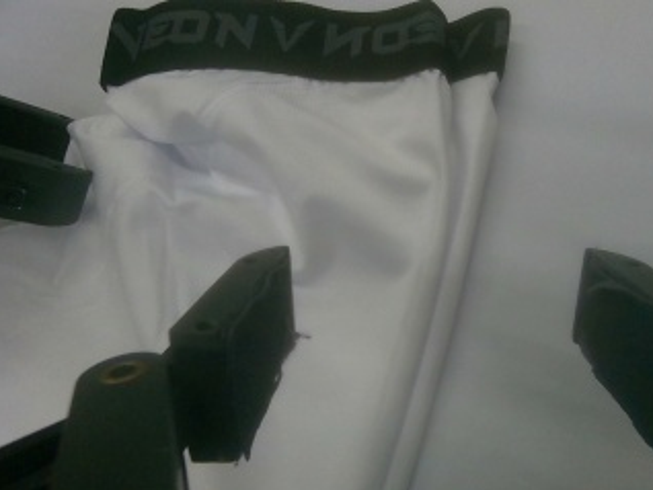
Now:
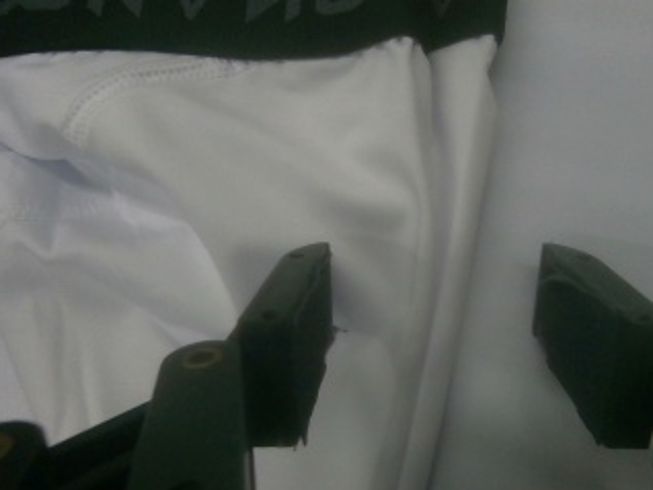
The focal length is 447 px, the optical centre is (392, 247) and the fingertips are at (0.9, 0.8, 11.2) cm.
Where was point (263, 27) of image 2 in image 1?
[335, 59]
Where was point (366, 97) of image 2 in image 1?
[406, 108]
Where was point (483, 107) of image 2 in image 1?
[487, 122]
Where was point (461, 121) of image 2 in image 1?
[471, 131]
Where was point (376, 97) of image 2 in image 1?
[413, 109]
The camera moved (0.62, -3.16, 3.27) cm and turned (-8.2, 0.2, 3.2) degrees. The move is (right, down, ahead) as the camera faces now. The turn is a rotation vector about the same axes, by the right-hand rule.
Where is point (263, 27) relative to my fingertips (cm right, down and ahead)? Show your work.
In image 1: (335, 59)
Lens distortion: small
Without the rotation = (335, 59) rotated by (8.2, -0.2, -3.2) degrees = (316, -18)
Parallax in x = 316 - 263 = 53 px
Pixels from centre = 316 - 392 = -76 px
Depth = (focal length * move right - pixels from centre * move ahead) / parallax = (447 * 0.62 - (-76) * 3.27) / 53 = (277.14 - (-248.52)) / 53 = 525.66 / 53 = 9.9 cm
Right of the camera = (x - centre x) * depth / focal length = (263 - 392) * 9.9 / 447 = -2.9 cm
Down from the camera = (y - centre y) * depth / focal length = (27 - 247) * 9.9 / 447 = -4.9 cm
Offset = (right, down, depth) - fingertips = (-2.9, -4.9, 9.9) - (0.9, 0.8, 11.2) = (-3.8, -5.7, -1.3) cm
Is that point where the fingertips would close? no
